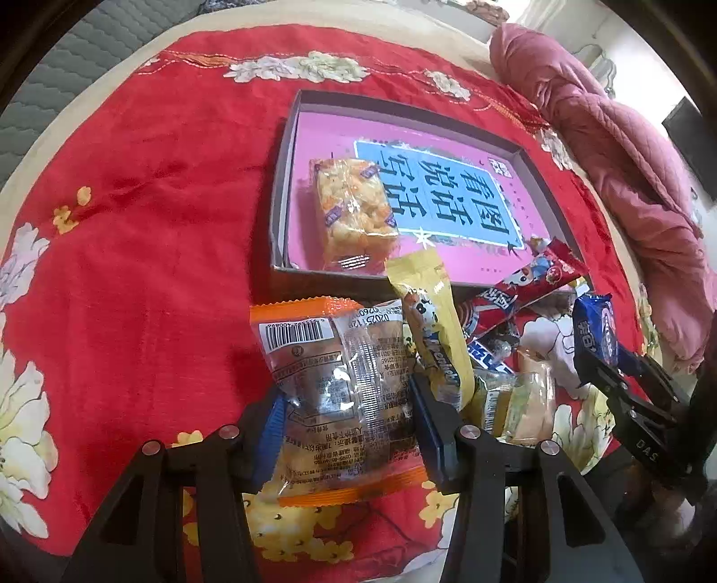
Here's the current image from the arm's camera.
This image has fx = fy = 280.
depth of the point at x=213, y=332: 0.143 metres.
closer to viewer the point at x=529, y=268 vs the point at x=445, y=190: The point at x=529, y=268.
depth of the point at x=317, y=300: 0.114 metres.
